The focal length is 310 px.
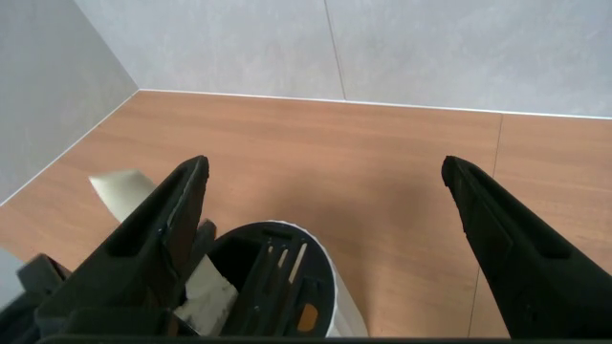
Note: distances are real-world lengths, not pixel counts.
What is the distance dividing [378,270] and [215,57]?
0.63m

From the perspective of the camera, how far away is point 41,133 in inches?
33.76

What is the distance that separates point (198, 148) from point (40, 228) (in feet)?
1.44

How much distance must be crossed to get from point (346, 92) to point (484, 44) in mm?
269

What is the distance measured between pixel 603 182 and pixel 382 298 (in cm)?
35.4

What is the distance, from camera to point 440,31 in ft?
1.62

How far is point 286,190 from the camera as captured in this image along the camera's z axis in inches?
23.67

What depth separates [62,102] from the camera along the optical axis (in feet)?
2.90

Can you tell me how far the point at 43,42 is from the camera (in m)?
0.82

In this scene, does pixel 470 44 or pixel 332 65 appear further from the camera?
pixel 332 65

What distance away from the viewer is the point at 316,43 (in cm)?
61.1

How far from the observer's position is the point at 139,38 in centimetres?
85.5

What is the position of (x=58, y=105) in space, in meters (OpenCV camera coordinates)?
(-0.691, -0.184, 0.876)

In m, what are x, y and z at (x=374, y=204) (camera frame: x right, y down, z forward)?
(0.118, 0.057, 0.520)

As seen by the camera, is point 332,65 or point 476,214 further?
point 332,65

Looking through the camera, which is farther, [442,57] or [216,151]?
[216,151]

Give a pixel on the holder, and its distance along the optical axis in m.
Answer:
(277, 277), 0.256 m

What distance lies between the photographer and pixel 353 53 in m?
0.59
